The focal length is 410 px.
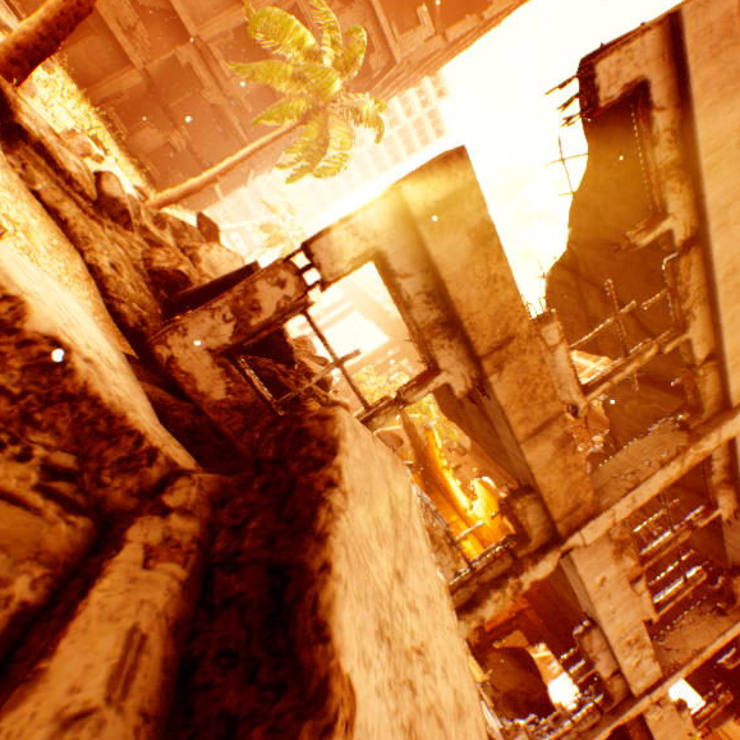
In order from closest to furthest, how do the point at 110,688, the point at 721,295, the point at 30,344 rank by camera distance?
the point at 110,688 → the point at 30,344 → the point at 721,295

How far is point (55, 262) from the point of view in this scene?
16.5 feet

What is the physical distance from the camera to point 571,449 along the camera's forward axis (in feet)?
16.1

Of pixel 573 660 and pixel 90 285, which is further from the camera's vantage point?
pixel 573 660

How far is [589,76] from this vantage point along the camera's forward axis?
3.68m

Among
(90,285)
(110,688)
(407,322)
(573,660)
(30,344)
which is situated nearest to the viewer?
(110,688)

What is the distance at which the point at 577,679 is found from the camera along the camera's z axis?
6.85 meters

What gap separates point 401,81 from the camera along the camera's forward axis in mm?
35501

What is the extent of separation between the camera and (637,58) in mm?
3725

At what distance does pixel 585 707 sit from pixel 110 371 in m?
9.76

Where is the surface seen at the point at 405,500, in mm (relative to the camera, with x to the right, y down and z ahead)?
(288, 1045, 3263)

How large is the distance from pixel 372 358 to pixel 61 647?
218 ft

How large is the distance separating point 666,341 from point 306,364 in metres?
6.35

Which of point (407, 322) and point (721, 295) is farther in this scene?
point (721, 295)

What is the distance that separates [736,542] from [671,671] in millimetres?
2725

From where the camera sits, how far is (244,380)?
142 inches

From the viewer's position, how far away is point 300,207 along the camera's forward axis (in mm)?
50763

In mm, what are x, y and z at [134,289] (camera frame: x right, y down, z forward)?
(-3573, -1223, 6274)

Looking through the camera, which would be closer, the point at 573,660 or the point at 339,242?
the point at 339,242

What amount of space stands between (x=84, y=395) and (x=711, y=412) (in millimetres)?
7217

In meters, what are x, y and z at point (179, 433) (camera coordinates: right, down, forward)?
(-1.88, 0.63, 4.06)

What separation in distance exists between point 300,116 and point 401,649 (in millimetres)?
18835

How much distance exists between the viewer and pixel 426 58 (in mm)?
30904
